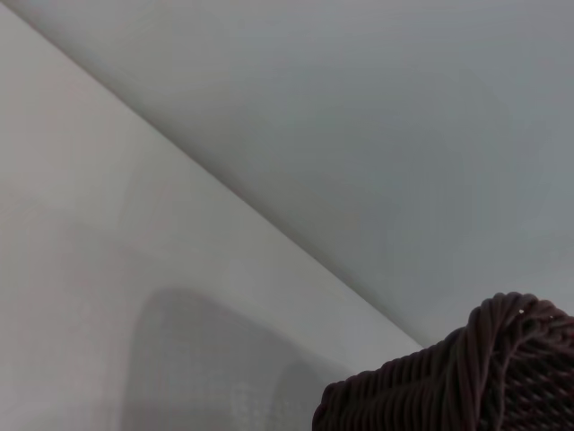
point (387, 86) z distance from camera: 355 mm
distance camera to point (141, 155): 346 mm
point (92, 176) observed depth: 304 mm
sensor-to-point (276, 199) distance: 435 mm
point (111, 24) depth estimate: 328 mm
